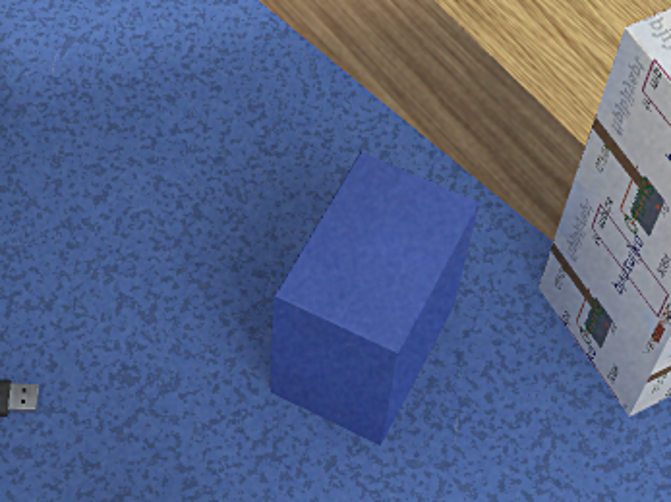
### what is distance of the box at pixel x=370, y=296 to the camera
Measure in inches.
23.6 inches.

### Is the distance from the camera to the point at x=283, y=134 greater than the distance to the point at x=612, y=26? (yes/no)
No.

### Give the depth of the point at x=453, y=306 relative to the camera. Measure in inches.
27.4 inches.

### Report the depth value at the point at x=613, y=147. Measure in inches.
23.2 inches.

